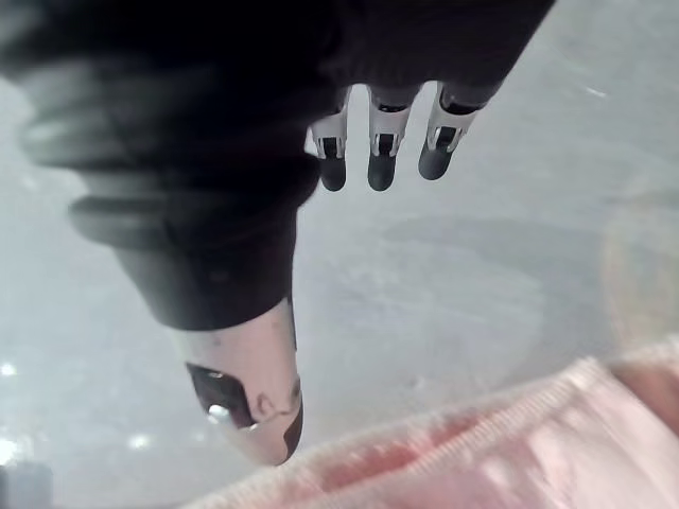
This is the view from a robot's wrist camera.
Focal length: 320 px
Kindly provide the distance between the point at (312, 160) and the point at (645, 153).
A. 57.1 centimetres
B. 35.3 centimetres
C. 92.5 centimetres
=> B
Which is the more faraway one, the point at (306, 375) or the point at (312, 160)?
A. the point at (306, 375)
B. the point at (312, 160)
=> A
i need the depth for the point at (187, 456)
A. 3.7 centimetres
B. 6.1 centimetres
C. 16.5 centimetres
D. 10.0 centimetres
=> C
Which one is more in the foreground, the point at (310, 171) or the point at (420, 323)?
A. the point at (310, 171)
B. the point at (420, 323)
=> A
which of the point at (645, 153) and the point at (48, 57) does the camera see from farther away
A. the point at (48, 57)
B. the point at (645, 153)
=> B
